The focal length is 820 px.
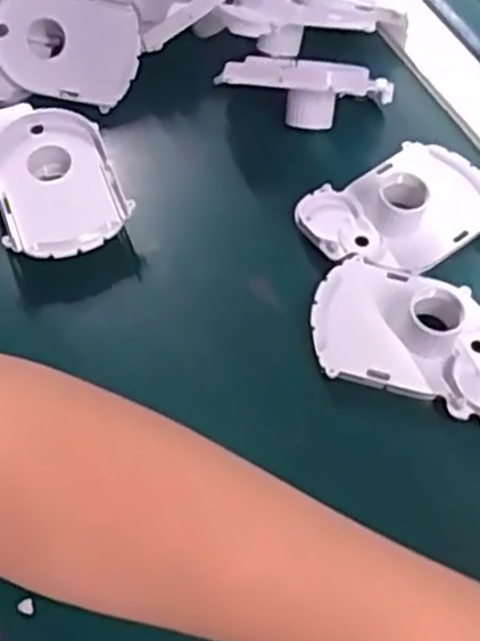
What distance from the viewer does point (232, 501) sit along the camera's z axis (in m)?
0.279

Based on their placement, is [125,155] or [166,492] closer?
[166,492]

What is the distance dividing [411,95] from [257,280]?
16.8cm

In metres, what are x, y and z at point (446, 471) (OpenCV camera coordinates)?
(0.092, 0.068, 0.381)

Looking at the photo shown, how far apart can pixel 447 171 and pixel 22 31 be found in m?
0.259

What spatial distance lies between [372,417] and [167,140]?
0.695ft

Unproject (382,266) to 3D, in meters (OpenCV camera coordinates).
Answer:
(0.074, -0.028, 0.435)

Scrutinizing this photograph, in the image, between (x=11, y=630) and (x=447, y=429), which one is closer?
(x=11, y=630)

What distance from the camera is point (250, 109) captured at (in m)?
0.486

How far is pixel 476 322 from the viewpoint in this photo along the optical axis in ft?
1.359

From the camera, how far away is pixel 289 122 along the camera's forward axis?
472 millimetres

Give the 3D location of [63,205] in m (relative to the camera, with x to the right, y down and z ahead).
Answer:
(-0.094, -0.061, 0.430)

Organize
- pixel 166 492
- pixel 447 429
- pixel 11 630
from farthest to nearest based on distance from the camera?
pixel 447 429 > pixel 11 630 > pixel 166 492

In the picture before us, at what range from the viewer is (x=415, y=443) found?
389mm

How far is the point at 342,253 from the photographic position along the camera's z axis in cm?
43.5

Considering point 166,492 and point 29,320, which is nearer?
point 166,492

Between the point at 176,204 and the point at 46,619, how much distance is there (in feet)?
0.757

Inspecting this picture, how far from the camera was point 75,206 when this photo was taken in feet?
1.406

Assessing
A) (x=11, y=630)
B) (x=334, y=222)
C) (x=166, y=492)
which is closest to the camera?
(x=166, y=492)

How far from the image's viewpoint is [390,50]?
50.3cm

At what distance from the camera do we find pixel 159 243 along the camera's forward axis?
1.480ft

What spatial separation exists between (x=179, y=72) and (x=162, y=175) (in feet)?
0.223

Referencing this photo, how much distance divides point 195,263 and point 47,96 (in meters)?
0.139
